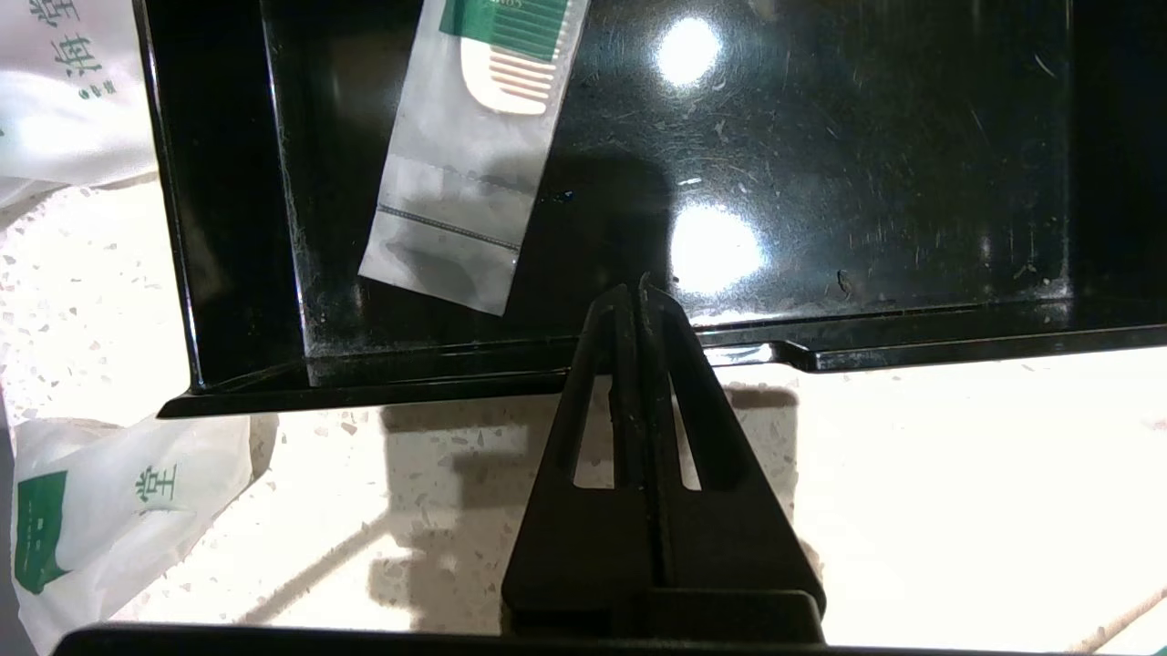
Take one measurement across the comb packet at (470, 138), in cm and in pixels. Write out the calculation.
Real size ≈ 4.0 cm
Endpoints: (396, 118), (546, 159)
Size in the image = sqrt((546 - 396)^2 + (159 - 118)^2) = 156 px
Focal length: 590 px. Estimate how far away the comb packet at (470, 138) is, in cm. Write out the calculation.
Depth = focal length * real size / size in the image = 590 * 4.0 / 156 = 15.1 cm
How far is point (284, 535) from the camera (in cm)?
17.3
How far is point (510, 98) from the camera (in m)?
0.15
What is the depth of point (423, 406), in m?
0.17
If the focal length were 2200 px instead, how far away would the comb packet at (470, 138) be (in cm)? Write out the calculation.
Depth = focal length * real size / size in the image = 2200 * 4.0 / 156 = 56.4 cm
